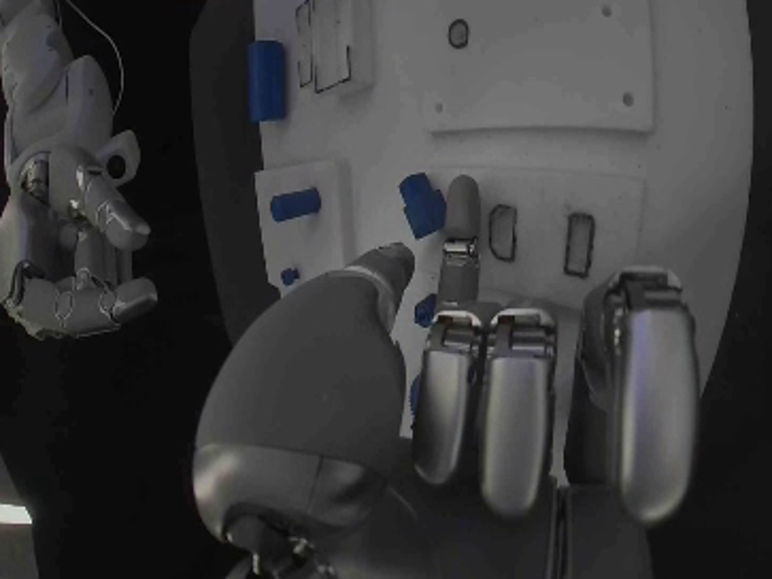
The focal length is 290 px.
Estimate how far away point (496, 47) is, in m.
0.115
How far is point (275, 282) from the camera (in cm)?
29.7
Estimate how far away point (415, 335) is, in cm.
19.7
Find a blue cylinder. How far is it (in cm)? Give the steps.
Pixel: (266, 60)
Edges: (266, 41), (266, 120)
Size in pixels = 120 - 41 = 79 px
Physical size ~ 5.7 cm
Depth = focal length * physical size / size in pixels = 290 * 5.7 / 79 = 20.9 cm
